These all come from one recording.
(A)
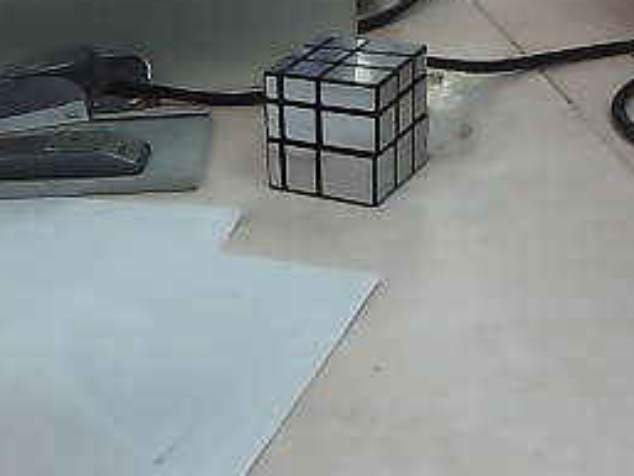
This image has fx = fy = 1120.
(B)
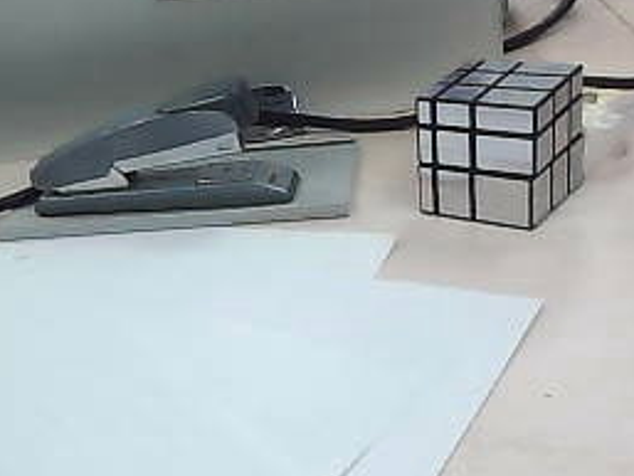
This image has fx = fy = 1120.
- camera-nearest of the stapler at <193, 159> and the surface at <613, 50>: stapler at <193, 159>
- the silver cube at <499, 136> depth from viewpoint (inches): 19.6
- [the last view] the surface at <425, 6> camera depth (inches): 25.0
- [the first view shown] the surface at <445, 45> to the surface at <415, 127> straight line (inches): 7.4
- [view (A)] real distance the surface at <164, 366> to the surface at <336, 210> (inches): 5.5
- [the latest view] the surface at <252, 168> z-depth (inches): 22.3
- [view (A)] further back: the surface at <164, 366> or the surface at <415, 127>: surface at <415, 127>
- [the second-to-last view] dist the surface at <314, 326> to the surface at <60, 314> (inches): 4.0
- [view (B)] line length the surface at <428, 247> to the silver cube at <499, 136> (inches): 2.2
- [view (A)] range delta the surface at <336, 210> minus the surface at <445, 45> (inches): -7.7
